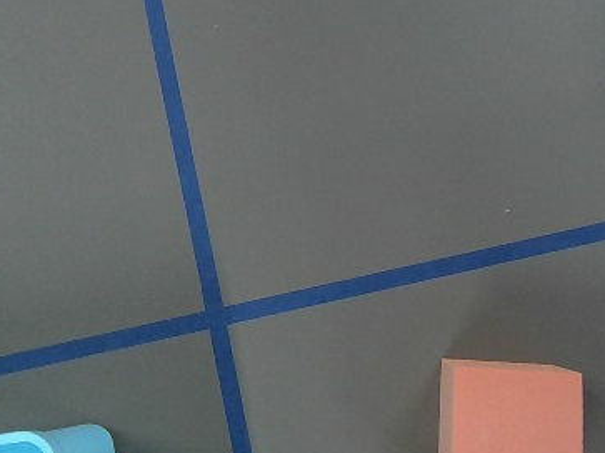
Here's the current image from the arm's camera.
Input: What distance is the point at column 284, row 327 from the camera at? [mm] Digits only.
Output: 423
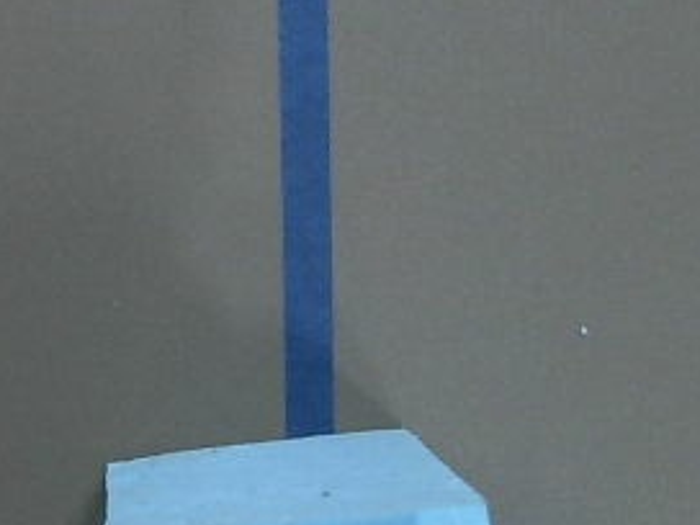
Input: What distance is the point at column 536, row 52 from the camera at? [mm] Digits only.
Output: 242
